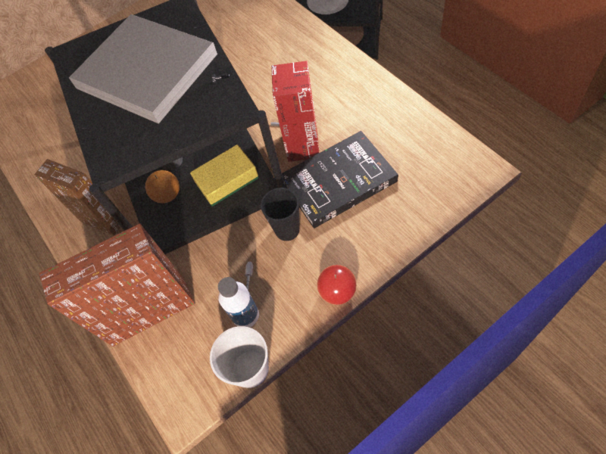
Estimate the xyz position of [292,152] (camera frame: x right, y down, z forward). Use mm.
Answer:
(-21, -151, 1066)

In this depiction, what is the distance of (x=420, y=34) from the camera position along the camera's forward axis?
2.332 meters

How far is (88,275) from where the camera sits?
30.17 inches

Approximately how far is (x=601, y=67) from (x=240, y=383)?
1.676 metres

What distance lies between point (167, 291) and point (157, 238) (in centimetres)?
17.1

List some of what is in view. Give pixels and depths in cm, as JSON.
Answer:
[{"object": "sponge", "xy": [224, 175], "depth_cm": 102.6}, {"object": "box", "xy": [76, 195], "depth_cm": 92.4}, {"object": "book", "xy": [339, 178], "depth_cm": 102.9}]

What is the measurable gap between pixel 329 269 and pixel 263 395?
0.897 m

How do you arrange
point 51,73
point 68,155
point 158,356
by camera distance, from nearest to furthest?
point 158,356, point 68,155, point 51,73

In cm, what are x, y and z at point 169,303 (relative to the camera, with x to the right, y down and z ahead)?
(-23.3, 13.4, 91.7)

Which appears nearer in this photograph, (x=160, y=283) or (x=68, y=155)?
(x=160, y=283)

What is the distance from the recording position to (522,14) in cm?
187.6

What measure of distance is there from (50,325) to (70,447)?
1.425ft

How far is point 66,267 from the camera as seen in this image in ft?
2.549

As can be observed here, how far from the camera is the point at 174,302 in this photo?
0.922 metres

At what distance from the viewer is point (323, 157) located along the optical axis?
1.058 meters

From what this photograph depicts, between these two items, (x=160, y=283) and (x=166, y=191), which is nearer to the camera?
(x=160, y=283)

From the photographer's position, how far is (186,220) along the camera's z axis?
3.385ft

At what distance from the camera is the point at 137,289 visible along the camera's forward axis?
0.833m
